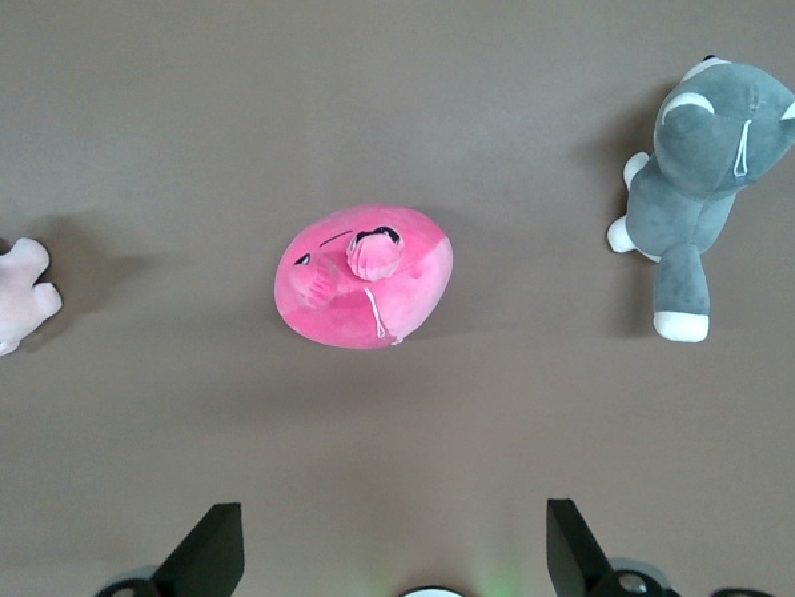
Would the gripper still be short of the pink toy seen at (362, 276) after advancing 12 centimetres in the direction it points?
Yes.
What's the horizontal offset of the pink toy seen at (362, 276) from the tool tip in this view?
Maybe 4.3 centimetres to the left.
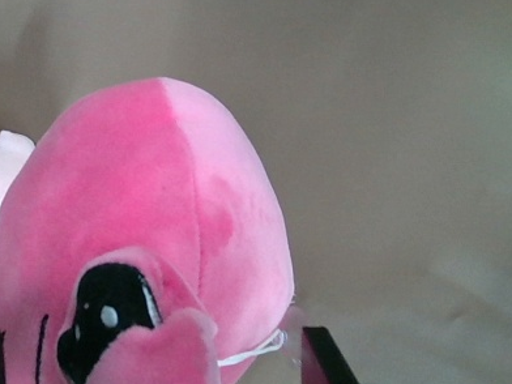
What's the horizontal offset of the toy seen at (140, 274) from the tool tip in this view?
Maybe 0.2 centimetres to the left.
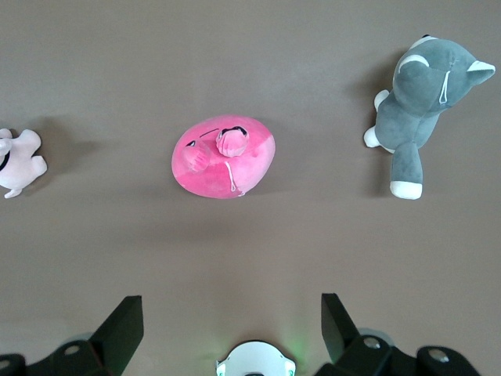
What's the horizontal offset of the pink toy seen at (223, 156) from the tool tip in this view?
Maybe 3.1 centimetres to the left.
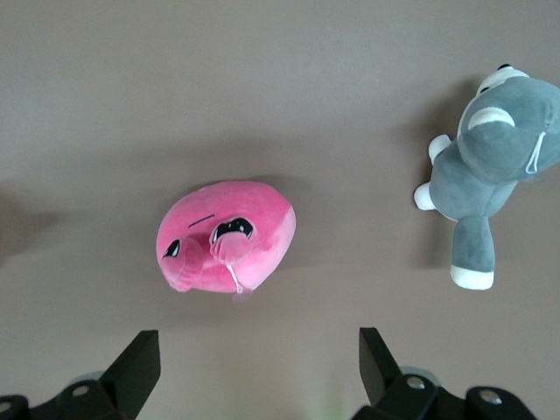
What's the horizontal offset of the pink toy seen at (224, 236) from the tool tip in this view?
Maybe 4.5 centimetres to the left.
